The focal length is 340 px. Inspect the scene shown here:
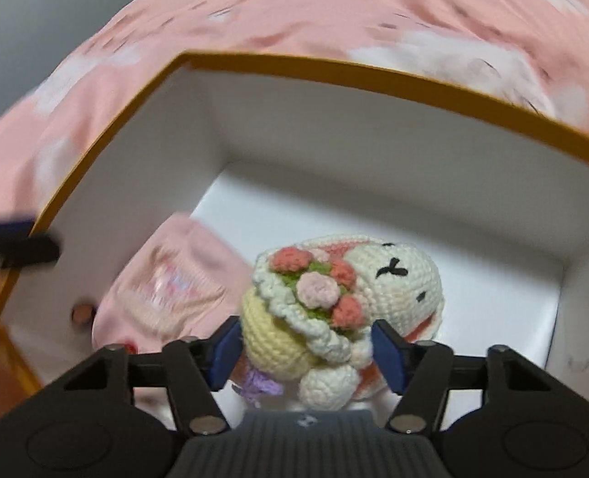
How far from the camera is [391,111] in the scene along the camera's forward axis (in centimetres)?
16.5

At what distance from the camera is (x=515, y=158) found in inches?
5.69

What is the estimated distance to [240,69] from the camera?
186 mm

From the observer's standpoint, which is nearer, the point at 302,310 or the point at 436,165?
the point at 302,310

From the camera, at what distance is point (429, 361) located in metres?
0.08

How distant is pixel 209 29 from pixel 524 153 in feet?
1.35

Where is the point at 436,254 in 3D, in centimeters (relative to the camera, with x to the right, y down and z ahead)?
(9.4, 1.0, 21.3)

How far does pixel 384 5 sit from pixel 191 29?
0.938 feet

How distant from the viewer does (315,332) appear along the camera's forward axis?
0.387 ft

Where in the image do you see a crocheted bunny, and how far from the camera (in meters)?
(351, 298), 0.127 meters

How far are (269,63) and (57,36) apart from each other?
136.2cm

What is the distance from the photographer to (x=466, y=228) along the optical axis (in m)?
0.21

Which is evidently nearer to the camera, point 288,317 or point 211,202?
point 288,317

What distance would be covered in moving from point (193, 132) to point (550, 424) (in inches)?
10.27

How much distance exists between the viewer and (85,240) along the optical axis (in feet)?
0.60

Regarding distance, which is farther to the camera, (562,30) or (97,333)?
(562,30)

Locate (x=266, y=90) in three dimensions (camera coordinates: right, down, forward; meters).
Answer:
(-0.018, -0.090, 0.194)

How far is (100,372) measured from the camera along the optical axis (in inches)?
2.97

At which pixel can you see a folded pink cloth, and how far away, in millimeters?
(178, 285), 205 millimeters
